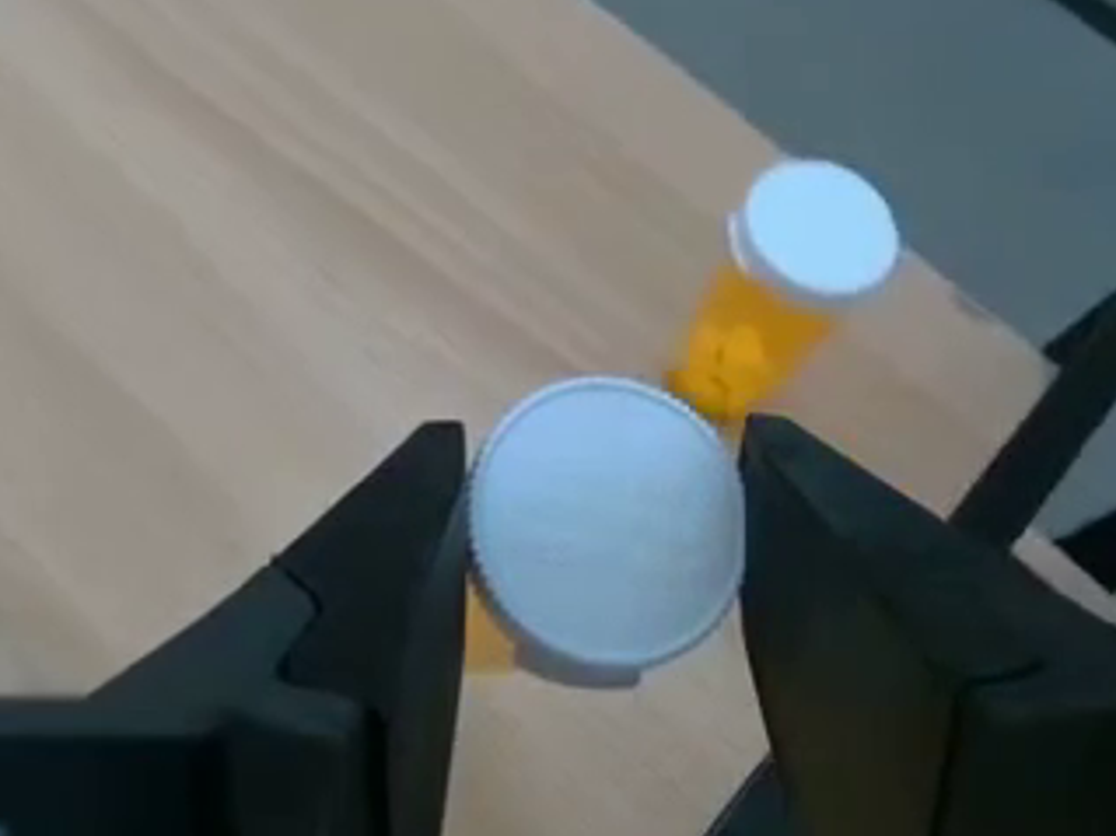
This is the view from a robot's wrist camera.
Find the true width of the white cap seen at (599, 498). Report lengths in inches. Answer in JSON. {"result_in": 0.9}
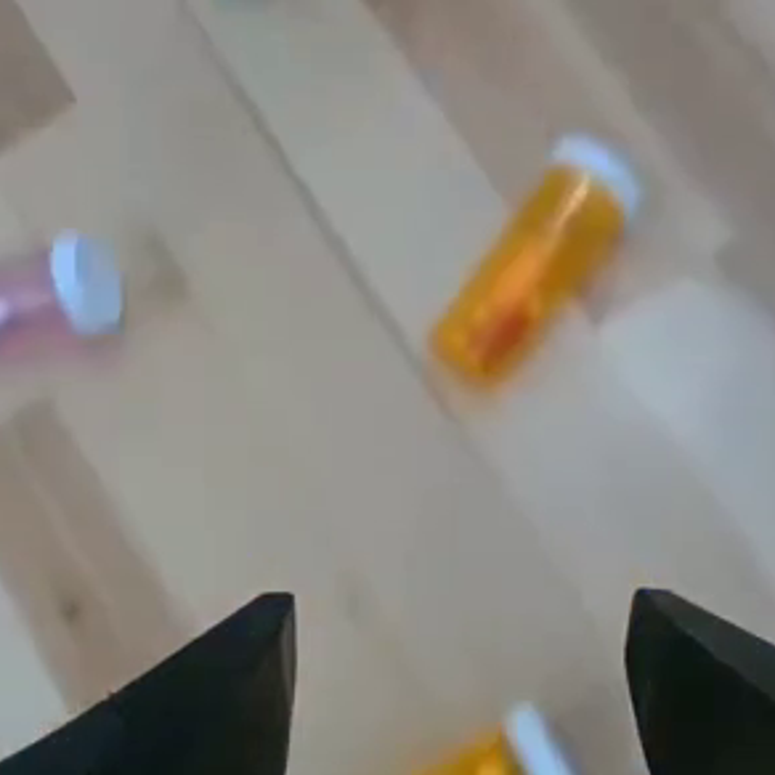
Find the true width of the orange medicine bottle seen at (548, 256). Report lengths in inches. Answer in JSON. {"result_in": 1.0}
